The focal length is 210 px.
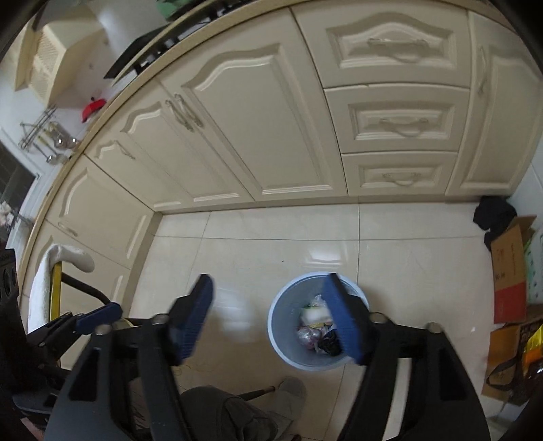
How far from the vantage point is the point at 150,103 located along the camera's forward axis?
1.552 feet

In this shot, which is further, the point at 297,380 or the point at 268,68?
the point at 297,380

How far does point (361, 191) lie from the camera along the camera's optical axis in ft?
2.189

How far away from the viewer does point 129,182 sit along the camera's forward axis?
3.029ft

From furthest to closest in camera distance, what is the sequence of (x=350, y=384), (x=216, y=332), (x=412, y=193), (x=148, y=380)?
(x=216, y=332), (x=412, y=193), (x=350, y=384), (x=148, y=380)

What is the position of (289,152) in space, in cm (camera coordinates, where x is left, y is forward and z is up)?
(-6.7, 58.8, 20.3)

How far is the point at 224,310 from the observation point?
764 millimetres

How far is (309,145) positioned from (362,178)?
0.212 m

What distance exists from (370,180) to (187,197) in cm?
80.3

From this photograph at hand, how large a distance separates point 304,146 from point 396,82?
0.310m

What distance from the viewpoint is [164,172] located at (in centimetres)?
79.3

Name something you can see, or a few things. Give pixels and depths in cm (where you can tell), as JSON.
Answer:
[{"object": "dark cloth", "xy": [492, 214]}, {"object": "bin", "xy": [282, 326], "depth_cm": 48.5}, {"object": "white packet", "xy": [317, 314], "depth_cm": 55.6}]

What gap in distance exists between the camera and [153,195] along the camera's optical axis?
1008 mm

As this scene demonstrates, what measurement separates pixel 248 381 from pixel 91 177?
1180mm

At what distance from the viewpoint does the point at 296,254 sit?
76.2cm

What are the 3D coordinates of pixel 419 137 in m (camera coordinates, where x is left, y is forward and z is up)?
(-0.394, 0.400, 0.219)

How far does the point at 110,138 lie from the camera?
2.028 ft
